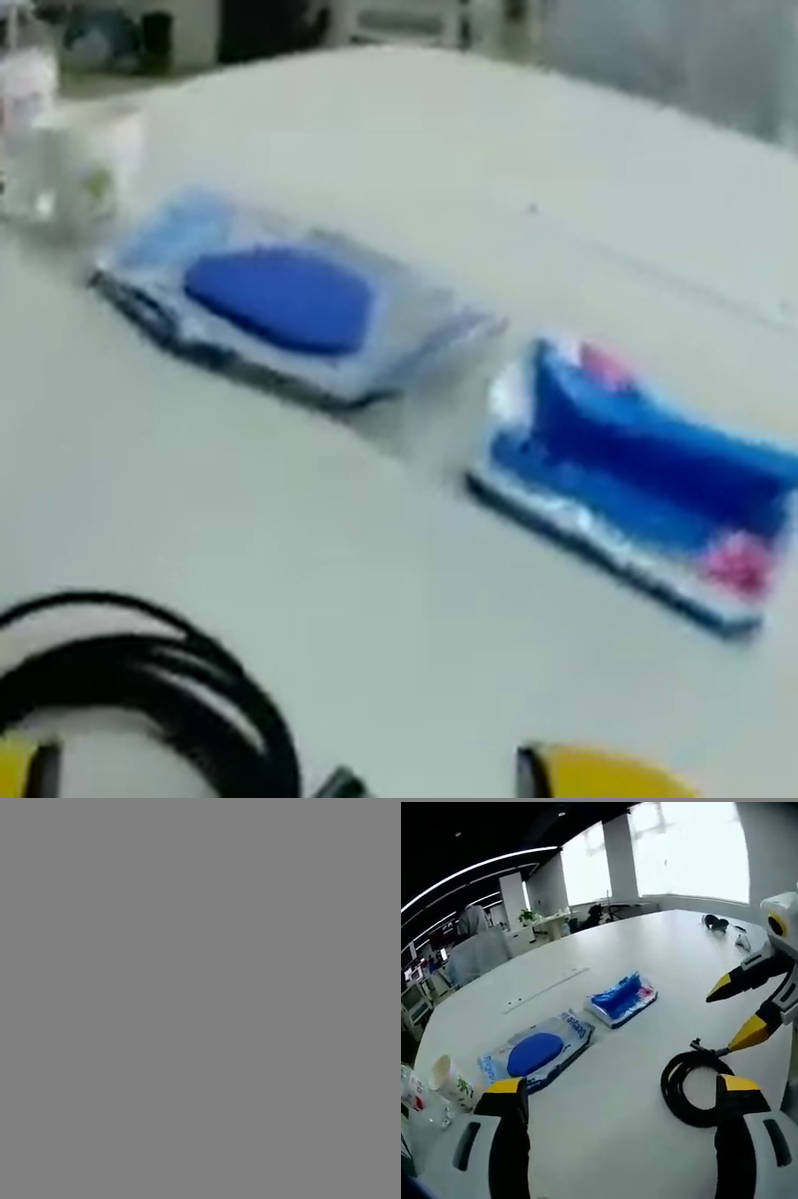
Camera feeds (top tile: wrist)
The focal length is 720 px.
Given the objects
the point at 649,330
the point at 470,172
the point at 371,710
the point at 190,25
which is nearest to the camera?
the point at 371,710

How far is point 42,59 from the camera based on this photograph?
412 millimetres

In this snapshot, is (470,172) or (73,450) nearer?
(73,450)

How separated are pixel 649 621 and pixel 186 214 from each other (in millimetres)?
332

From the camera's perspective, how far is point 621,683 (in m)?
0.216

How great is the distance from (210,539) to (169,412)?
0.077m

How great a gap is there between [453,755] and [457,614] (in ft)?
0.170

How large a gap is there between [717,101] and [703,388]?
100.0 centimetres

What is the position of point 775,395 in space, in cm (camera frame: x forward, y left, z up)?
(36.0, -20.8, 0.4)

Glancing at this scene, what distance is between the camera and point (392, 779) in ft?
0.601

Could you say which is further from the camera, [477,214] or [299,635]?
[477,214]

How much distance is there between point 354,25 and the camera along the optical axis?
2.928 meters

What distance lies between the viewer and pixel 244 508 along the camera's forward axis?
0.260 meters

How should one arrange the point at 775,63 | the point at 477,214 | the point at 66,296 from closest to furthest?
the point at 66,296
the point at 477,214
the point at 775,63

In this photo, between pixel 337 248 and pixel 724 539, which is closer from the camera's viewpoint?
pixel 724 539

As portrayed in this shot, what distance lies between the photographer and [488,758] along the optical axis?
191 mm

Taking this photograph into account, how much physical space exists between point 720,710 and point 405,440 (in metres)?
0.164

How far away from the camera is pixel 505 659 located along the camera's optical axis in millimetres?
219

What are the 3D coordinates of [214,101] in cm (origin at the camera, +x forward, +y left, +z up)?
(72.8, 19.1, 32.8)

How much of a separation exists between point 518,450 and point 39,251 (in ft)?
1.058

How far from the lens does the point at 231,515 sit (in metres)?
0.256

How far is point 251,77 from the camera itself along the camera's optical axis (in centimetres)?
82.8

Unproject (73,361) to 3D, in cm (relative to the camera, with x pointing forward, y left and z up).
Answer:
(32.3, 15.4, 1.9)
